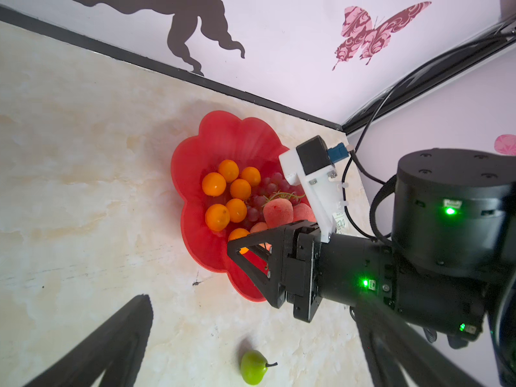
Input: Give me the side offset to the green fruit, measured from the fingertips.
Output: 0.4 centimetres right or so.
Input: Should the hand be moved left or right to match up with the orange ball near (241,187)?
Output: left
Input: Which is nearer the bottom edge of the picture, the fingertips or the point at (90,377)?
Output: The point at (90,377) is nearer the bottom of the picture than the fingertips.
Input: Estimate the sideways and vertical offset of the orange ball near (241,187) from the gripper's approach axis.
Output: Move the gripper 1.3 centimetres left and 6.0 centimetres down.
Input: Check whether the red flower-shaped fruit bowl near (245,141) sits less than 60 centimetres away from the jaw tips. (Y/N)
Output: Y
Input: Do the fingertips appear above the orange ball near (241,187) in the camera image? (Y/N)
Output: N.
